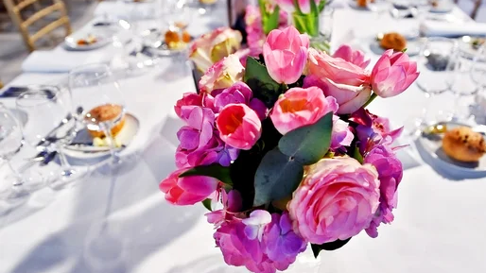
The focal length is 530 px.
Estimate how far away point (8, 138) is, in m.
0.830
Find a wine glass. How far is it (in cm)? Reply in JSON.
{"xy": [98, 104], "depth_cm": 94.5}
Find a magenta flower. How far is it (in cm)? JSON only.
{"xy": [386, 184], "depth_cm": 59.1}
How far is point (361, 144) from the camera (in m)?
0.613
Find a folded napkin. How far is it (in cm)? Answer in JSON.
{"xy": [60, 59], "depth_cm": 115.2}
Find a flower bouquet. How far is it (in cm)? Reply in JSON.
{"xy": [288, 151], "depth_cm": 55.8}
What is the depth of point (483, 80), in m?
1.033
